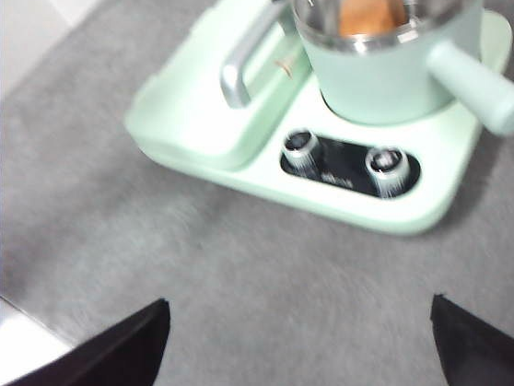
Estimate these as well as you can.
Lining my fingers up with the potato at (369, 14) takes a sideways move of 5.6 centimeters to the right.
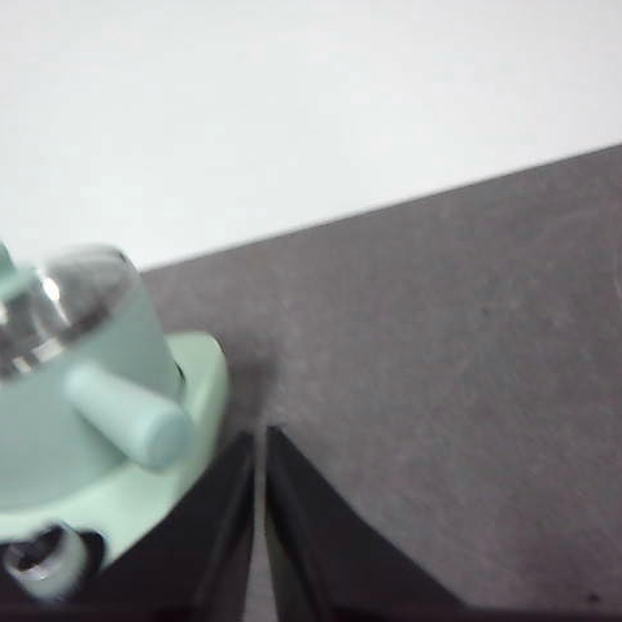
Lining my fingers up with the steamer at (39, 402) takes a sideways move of 11.4 centimeters to the left.
